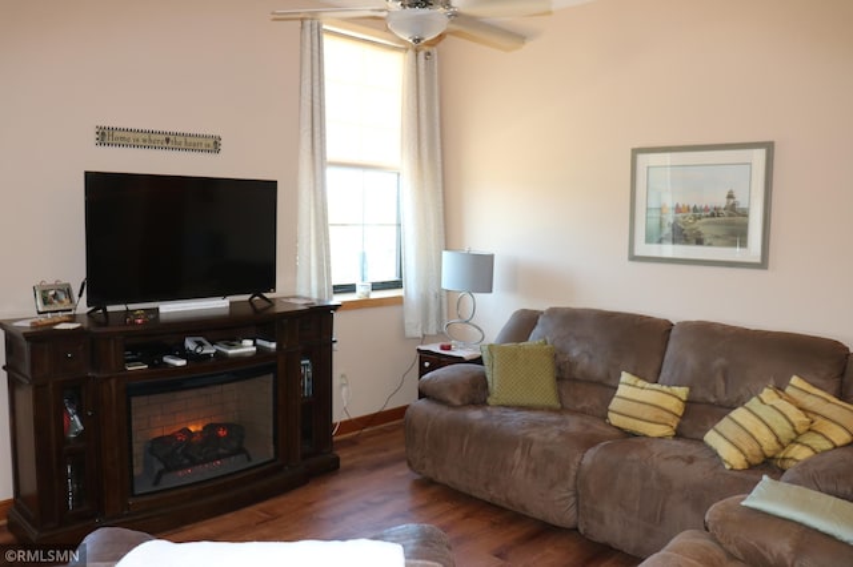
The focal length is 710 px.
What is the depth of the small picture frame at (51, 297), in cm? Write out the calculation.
Edges: (34, 297), (74, 298)
True size ≈ 19.5 cm
Apparent size = √((74 − 34)² + (298 − 297)²) = 40 px
Distance = focal length × true size ÷ apparent size = 710 × 19.5 ÷ 40 = 346.1 cm
